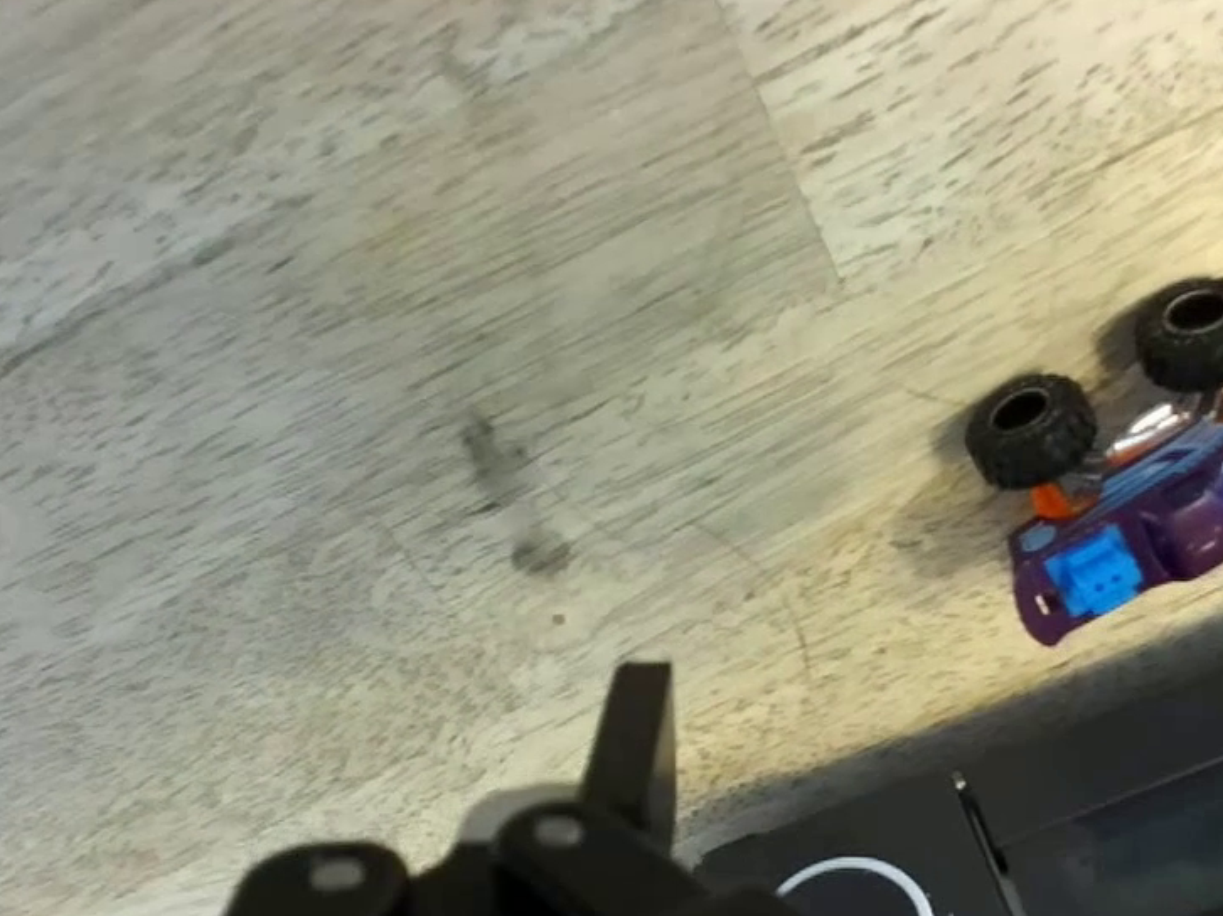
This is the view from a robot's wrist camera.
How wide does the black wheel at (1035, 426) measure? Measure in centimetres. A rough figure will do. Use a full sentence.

To grasp the black wheel at (1035, 426), the gripper must open about 3 cm.

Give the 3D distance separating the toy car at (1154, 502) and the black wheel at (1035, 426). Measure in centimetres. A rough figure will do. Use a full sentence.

The distance separating the toy car at (1154, 502) and the black wheel at (1035, 426) is roughly 3 cm.

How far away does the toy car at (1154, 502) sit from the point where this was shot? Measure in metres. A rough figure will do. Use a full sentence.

The toy car at (1154, 502) has a depth from the camera of 0.25 m.

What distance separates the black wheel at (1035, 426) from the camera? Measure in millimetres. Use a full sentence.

The distance between the lens and the black wheel at (1035, 426) is 261 mm.

